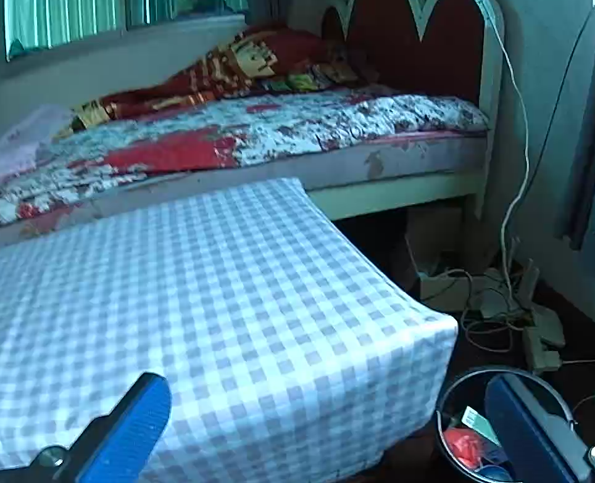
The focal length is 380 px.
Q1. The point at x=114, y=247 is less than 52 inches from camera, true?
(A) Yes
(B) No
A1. (A) Yes

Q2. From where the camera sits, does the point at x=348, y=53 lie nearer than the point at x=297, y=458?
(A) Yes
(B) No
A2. (B) No

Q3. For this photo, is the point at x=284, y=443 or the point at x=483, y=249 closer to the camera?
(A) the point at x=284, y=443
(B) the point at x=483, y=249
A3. (A) the point at x=284, y=443

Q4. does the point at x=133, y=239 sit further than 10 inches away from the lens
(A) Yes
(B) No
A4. (A) Yes

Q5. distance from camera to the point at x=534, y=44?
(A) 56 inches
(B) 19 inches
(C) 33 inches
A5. (C) 33 inches

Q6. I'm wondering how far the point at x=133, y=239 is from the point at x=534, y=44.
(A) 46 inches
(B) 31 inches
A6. (A) 46 inches

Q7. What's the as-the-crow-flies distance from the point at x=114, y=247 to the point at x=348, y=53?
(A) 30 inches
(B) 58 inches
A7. (B) 58 inches

